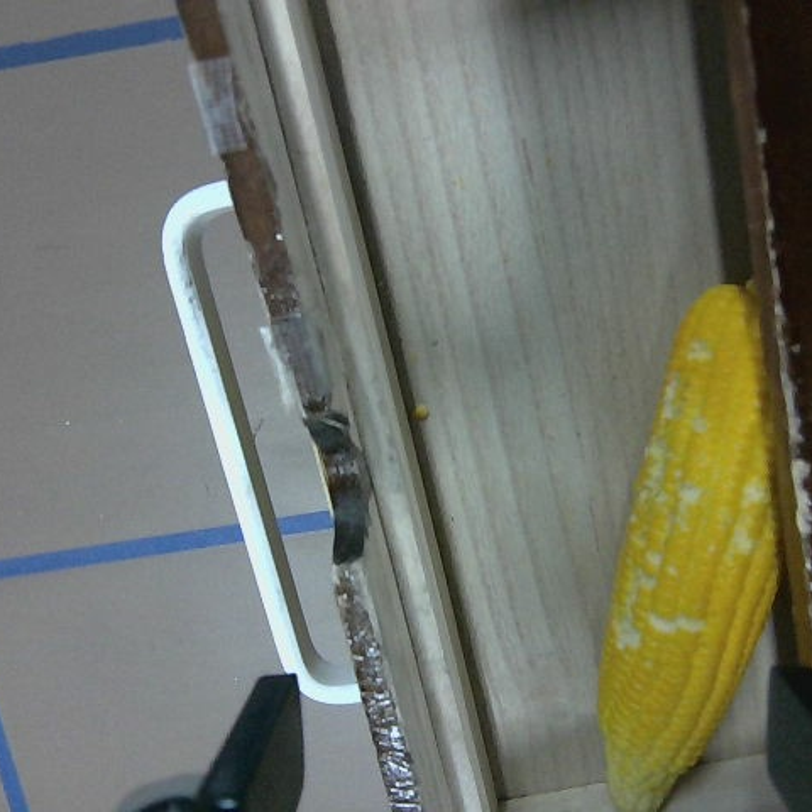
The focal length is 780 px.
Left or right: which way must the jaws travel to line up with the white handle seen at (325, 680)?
Left.
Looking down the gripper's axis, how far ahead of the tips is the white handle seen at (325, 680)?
Roughly 8.8 centimeters.
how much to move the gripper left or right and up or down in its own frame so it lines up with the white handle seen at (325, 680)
Left: 5.9 centimeters and down: 4.0 centimeters.
